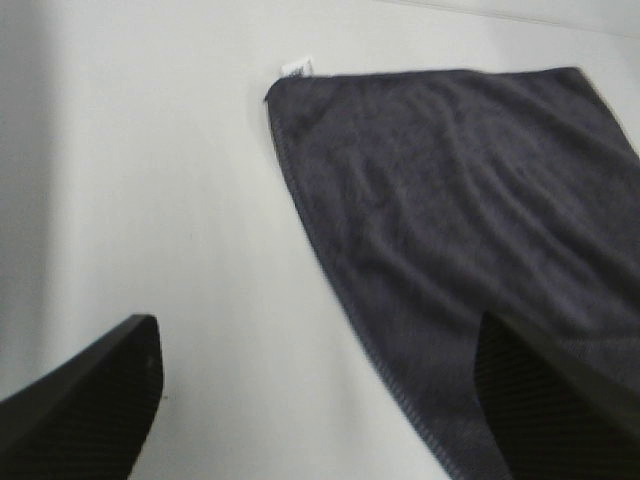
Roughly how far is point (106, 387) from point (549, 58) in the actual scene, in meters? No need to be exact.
Around 0.46 meters, point to point.
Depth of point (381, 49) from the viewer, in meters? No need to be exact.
Its depth is about 0.38 meters.
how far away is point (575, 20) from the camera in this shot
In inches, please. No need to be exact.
I'd say 19 inches.
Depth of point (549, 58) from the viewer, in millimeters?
Roughly 442 millimeters from the viewpoint.
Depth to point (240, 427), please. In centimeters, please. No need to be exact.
Point (240, 427) sits about 23 centimeters away.
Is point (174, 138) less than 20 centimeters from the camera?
no
